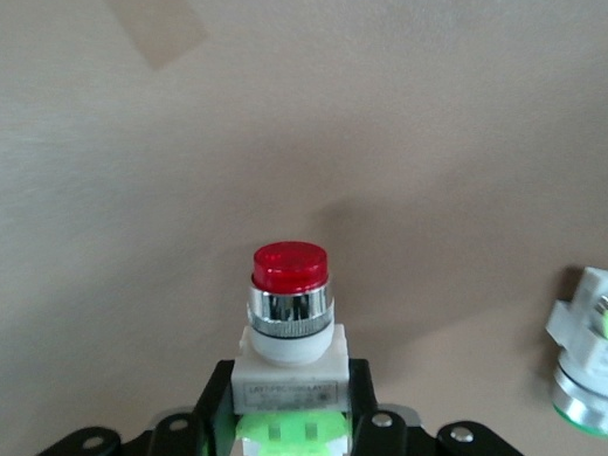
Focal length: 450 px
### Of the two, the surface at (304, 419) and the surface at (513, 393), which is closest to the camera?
The surface at (304, 419)

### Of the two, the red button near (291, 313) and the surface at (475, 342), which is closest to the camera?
The red button near (291, 313)

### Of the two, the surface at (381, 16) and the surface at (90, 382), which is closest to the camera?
The surface at (381, 16)

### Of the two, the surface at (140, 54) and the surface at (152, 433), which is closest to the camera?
The surface at (152, 433)

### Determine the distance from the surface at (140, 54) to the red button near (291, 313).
Approximately 0.100m

